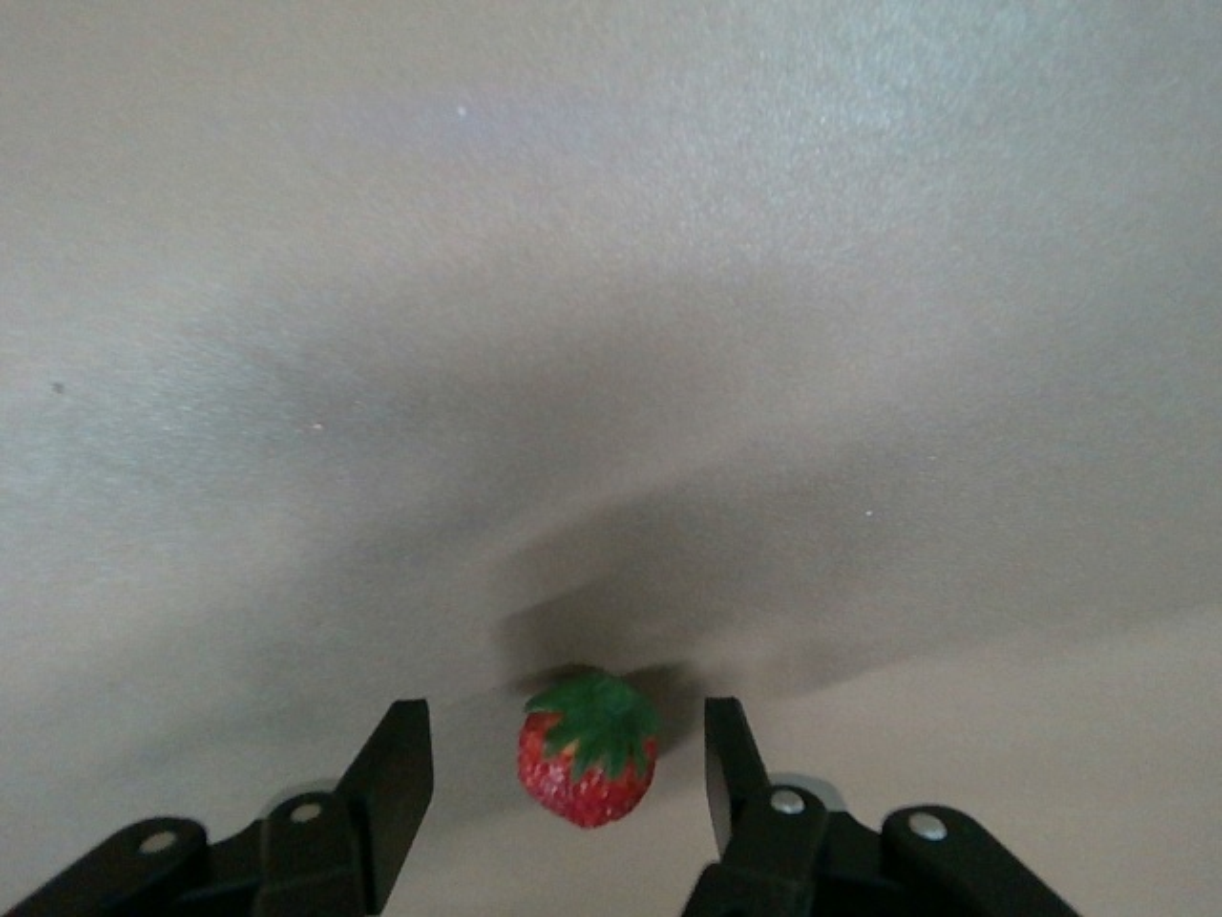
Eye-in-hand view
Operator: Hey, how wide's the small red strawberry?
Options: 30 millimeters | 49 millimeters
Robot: 30 millimeters
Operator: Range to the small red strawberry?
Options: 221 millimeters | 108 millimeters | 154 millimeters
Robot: 154 millimeters
